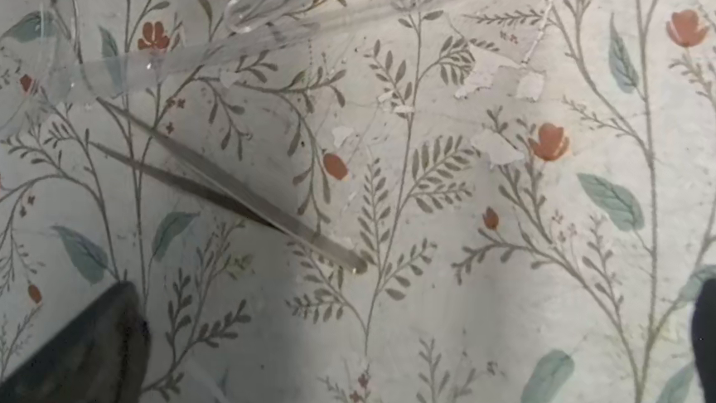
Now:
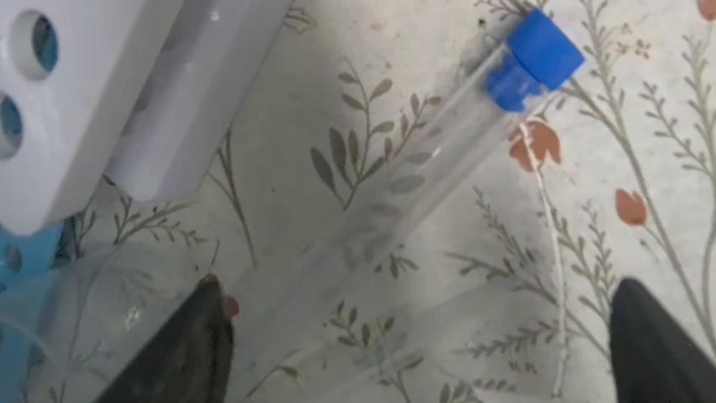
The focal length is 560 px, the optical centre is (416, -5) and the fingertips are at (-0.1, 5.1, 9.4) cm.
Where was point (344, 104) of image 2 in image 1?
out of view
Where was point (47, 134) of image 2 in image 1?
out of view
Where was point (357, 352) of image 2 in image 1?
out of view
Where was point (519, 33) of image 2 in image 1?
out of view
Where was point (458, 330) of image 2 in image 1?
[473, 2]
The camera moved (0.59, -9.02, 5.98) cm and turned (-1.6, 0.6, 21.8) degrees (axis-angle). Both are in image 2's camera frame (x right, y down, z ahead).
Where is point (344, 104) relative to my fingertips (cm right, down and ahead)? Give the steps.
In image 1: out of view, so can't triangulate
Depth by eye ≈ 14.7 cm
Right of the camera ≈ -1.9 cm
Down from the camera ≈ 2.7 cm
Offset = (right, down, depth) - fingertips = (-1.9, 2.7, 14.7) - (-0.1, 5.1, 9.4) = (-1.8, -2.4, 5.3) cm
Would closing now pinch that exact spot? no
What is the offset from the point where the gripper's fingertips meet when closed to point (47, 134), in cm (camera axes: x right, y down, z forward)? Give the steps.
In image 1: out of view, so can't triangulate
Depth by eye ≈ 11.0 cm
Right of the camera = (x - centre x) × depth / focal length = (47 - 416) × 11.0 / 560 = -7.2 cm
Down from the camera = (y - centre y) × depth / focal length = (134 - (-5)) × 11.0 / 560 = 2.7 cm
Offset = (right, down, depth) - fingertips = (-7.2, 2.7, 11.0) - (-0.1, 5.1, 9.4) = (-7.1, -2.4, 1.6) cm
Would closing now pinch that exact spot? no
